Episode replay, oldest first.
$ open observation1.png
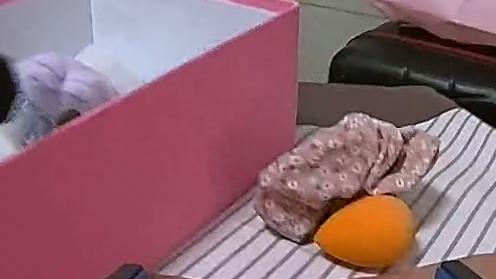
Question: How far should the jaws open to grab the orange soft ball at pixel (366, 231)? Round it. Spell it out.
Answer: Five centimetres

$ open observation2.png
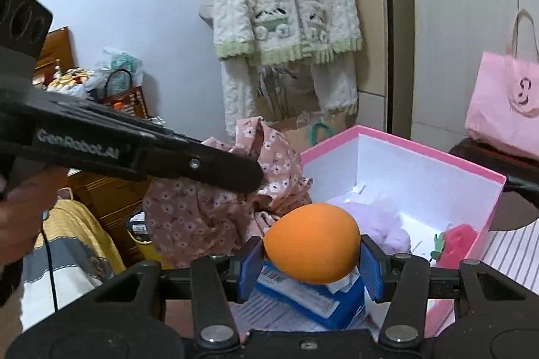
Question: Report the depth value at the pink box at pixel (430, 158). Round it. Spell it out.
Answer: Thirty-four centimetres

